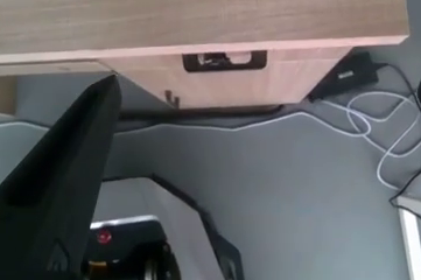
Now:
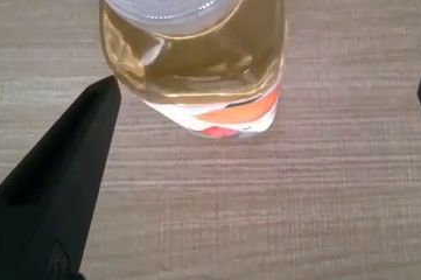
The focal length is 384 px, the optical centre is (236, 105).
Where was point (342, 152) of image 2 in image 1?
out of view
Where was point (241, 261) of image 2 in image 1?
[273, 27]
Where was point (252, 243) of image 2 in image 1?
[279, 16]
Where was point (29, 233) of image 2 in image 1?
on the gripper
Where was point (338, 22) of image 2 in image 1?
out of view
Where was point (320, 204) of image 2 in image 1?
out of view
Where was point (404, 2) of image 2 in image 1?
out of view
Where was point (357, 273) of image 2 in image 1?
[341, 32]
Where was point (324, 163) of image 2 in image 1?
out of view
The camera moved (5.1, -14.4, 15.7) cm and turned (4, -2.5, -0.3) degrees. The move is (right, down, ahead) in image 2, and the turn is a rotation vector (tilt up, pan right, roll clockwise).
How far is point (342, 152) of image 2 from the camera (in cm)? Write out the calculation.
In image 1: out of view, so can't triangulate
Estimated depth ~ 23.8 cm
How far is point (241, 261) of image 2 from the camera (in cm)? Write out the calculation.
In image 1: (273, 27)
Lens distortion: small
With the camera's turn undone = (273, 27) rotated by (-4, 2.5, 0.3) degrees = (290, 54)
Shift in y = 54 - 261 = -207 px
Pixels from centre = 54 - 105 = -51 px
Depth = (focal length * move down - pixels from centre * move ahead) / shift = (384 * (-14.4) - (-51) * 15.7) / (-207) = (-5529.6 - (-800.7)) / (-207) = -4728.9 / (-207) = 22.8 cm
